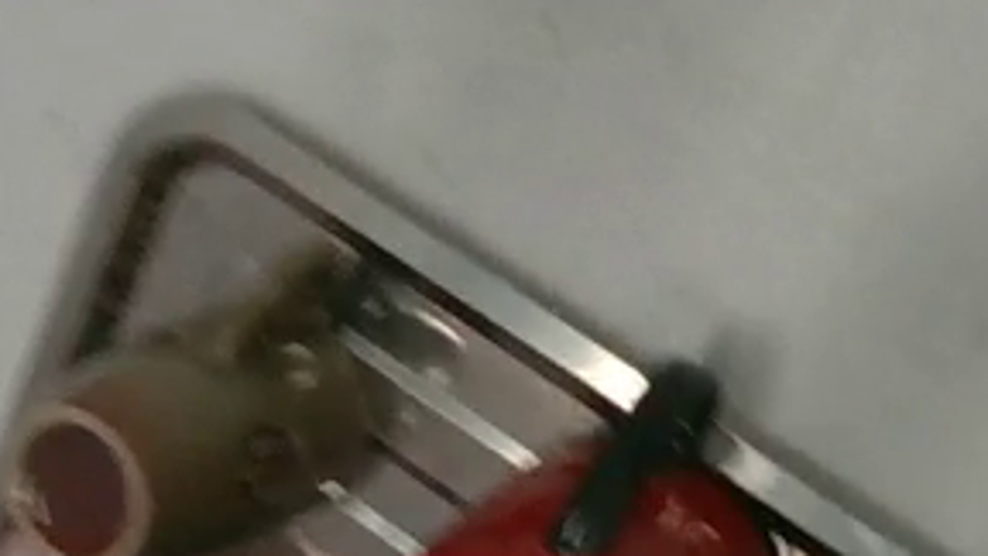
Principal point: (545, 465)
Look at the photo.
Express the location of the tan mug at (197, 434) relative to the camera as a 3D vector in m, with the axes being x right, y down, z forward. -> (-0.082, -0.007, 0.319)
